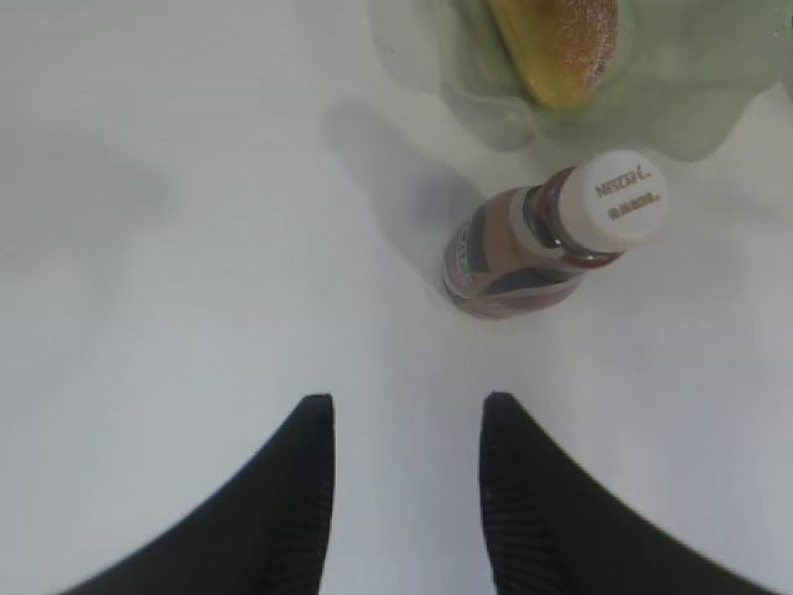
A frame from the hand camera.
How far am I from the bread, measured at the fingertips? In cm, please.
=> 26.7cm.
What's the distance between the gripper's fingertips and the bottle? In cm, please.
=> 14.1cm.
